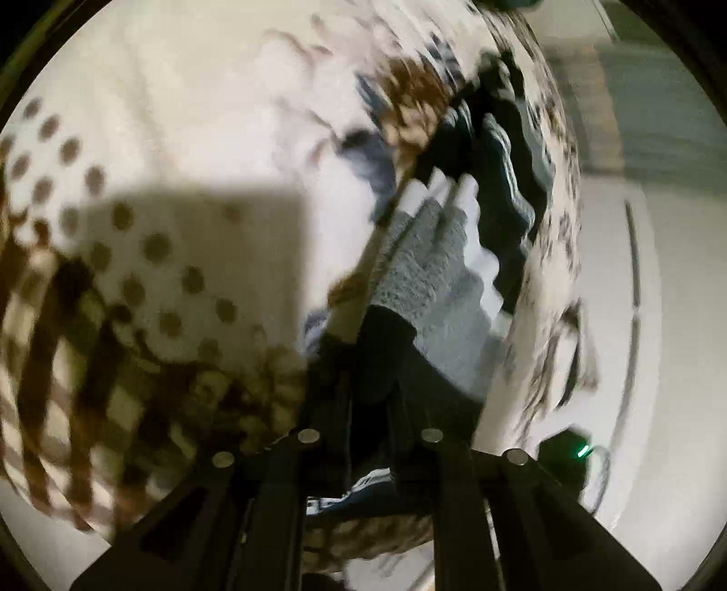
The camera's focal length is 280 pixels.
Nearer to camera: the spot at 576,313, or the spot at 461,77?
(A) the spot at 576,313 (B) the spot at 461,77
(B)
Give me the depth of the spot at 559,381.
(A) 27.7 inches (B) 66.5 inches (C) 17.9 inches (D) 42.9 inches
(A)
Which one's further back, the spot at 180,175 or the spot at 340,175?
(A) the spot at 180,175 (B) the spot at 340,175
(B)
I want to know how far the spot at 340,175 is from the spot at 576,313.
(A) 87.6 inches (B) 19.7 inches (C) 41.6 inches (D) 9.4 inches
(C)
Compute the depth of the spot at 461,122 in camera coordinates.
(A) 7.4 inches (B) 19.6 inches (C) 12.0 inches (D) 4.5 inches
(A)
Give an estimate of the distance between the spot at 461,77 and the spot at 461,122.
(A) 14.1 inches (B) 6.9 inches (C) 3.4 inches (D) 1.7 inches
(C)
I want to know how far the spot at 310,315 is from the camera.
(A) 5.1 inches (B) 8.9 inches
(A)
